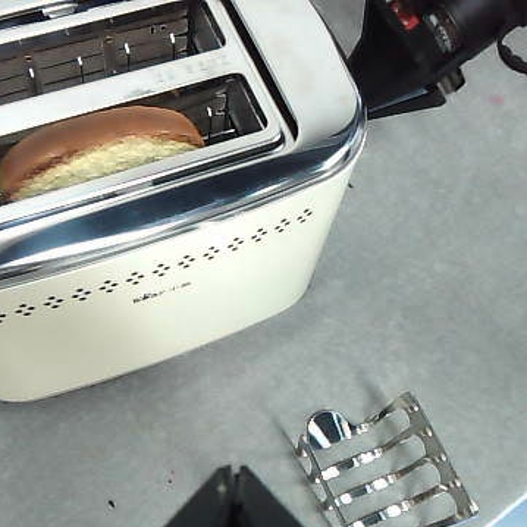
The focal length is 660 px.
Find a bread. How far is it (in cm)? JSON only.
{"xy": [100, 144], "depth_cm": 30.5}
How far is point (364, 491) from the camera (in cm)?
44.0
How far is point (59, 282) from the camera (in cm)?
29.8
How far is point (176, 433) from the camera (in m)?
0.45
